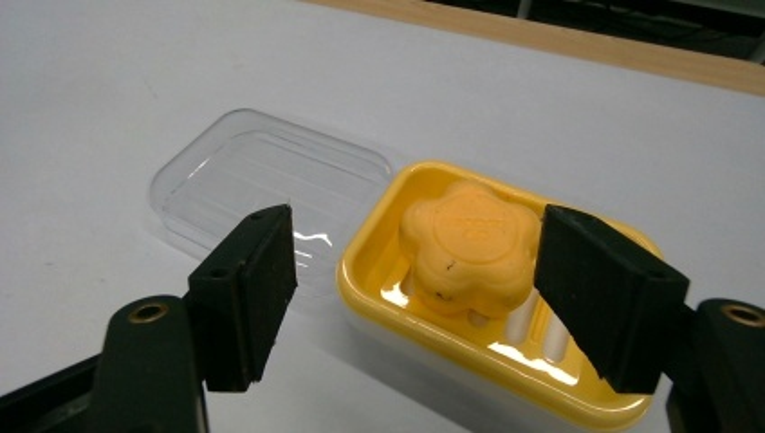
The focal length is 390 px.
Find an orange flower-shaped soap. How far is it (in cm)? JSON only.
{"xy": [468, 231], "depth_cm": 16.8}
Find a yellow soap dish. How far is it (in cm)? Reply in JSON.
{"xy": [516, 347], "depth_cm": 17.6}
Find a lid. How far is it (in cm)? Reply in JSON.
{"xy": [258, 163], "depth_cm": 26.3}
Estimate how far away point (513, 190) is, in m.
0.194
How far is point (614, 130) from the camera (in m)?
0.272
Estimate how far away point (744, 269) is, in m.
0.206
